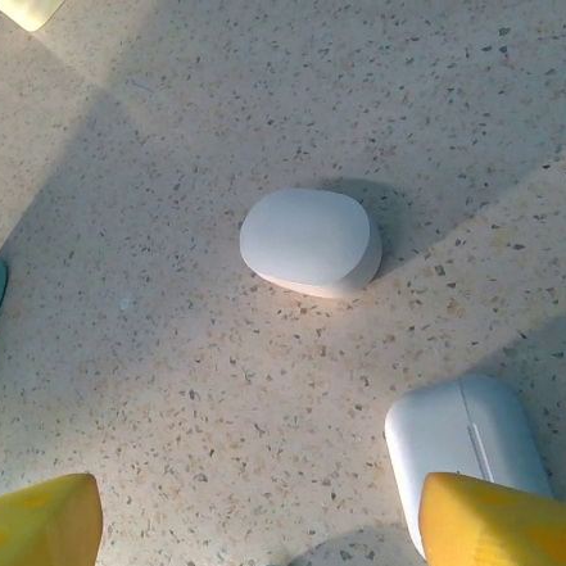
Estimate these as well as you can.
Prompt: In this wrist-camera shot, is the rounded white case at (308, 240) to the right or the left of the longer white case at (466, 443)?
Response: left

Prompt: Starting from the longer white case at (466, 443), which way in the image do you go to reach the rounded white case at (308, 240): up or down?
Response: up

